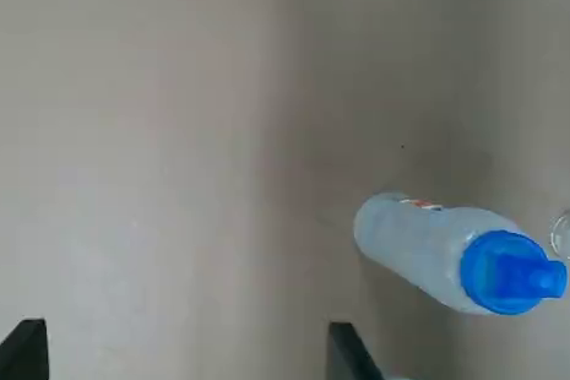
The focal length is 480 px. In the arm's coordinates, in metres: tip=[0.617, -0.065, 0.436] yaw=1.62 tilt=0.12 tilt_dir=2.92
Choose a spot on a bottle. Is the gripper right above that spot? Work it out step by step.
Bottle: pixel (465, 254)
Where the gripper would land: (203, 213)
Gap right in the image ~ 0.206 m
Gap up in the image ~ -0.013 m
Image right, in the arm's axes = (cos(yaw), sin(yaw)) = (cos(1.62), sin(1.62)) = (-0.049, 0.999)
Image up, in the arm's axes = (-sin(yaw), cos(yaw)) = (-0.999, -0.049)
Move = gap right * image right + gap up * image up = 0.206 * (-0.049, 0.999) + (-0.013) * (-0.999, -0.049) = (0.003, 0.206) m
Goal = tip + move = (0.617, -0.065) + (0.003, 0.206) = (0.620, 0.141) m
Length of the move = sqrt(0.003**2 + 0.206**2) = 0.206 m
Lined up (within 0.02 m)? 0.206 >= 0.02, so no
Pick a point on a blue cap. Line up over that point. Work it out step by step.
Blue cap: pixel (509, 275)
Where the gripper would land: (203, 213)
Gap right in the image ~ 0.225 m
Gap up in the image ~ -0.025 m
Image right, in the arm's axes = (cos(yaw), sin(yaw)) = (cos(1.62), sin(1.62)) = (-0.049, 0.999)
Image up, in the arm's axes = (-sin(yaw), cos(yaw)) = (-0.999, -0.049)
Move = gap right * image right + gap up * image up = 0.225 * (-0.049, 0.999) + (-0.025) * (-0.999, -0.049) = (0.014, 0.226) m
Goal = tip + move = (0.617, -0.065) + (0.014, 0.226) = (0.631, 0.161) m
Length of the move = sqrt(0.014**2 + 0.226**2) = 0.226 m
Lined up already (within 0.02 m)? 0.226 >= 0.02, so no
